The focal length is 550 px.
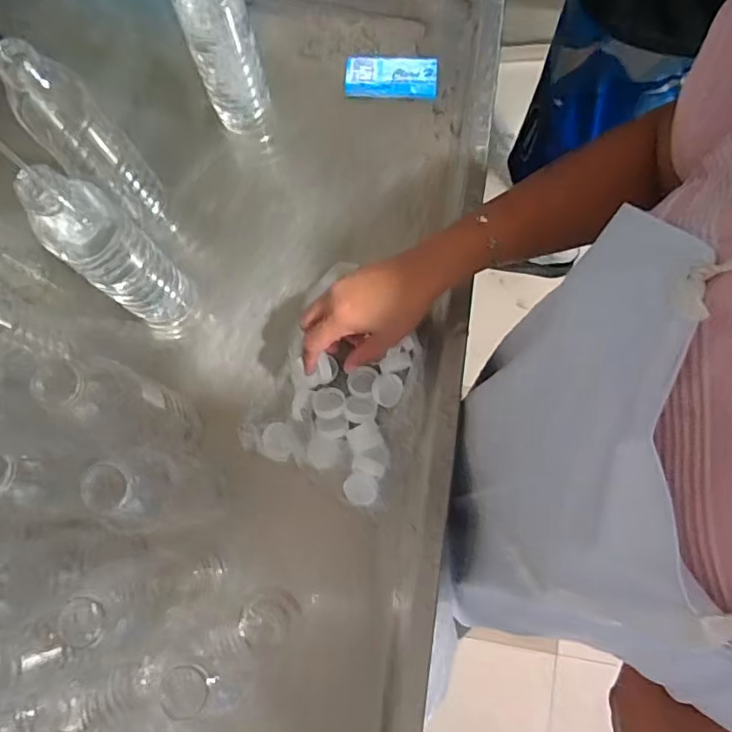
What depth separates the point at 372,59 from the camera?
630 millimetres

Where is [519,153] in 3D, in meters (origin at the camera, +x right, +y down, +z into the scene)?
(0.266, -0.368, 0.960)

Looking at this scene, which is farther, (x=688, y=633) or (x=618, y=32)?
(x=618, y=32)

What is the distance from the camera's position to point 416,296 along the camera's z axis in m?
0.46

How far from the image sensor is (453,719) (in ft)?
5.21

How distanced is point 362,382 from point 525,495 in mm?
232

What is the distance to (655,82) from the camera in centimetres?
68.8

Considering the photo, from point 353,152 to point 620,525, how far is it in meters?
0.49

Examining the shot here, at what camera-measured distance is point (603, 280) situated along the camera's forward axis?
0.992ft

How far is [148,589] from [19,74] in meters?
0.43

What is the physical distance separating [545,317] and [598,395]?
0.276 ft

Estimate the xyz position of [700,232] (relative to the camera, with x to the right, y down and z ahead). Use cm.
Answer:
(15.7, -6.2, 25.5)

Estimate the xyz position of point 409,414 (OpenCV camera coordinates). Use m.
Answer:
(0.043, 0.047, 0.532)

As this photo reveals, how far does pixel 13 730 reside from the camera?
0.41m

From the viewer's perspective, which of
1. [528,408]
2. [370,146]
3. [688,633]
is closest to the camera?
[688,633]

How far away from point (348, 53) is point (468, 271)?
34.2 cm

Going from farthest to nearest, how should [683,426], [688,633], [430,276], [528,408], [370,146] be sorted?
[370,146], [430,276], [528,408], [683,426], [688,633]

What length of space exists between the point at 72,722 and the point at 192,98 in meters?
0.62

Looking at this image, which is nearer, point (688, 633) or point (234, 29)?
point (688, 633)

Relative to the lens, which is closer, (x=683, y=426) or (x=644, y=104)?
(x=683, y=426)

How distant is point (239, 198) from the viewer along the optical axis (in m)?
0.61

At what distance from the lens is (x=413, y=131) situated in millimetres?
612

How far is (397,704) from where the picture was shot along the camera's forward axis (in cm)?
50.9
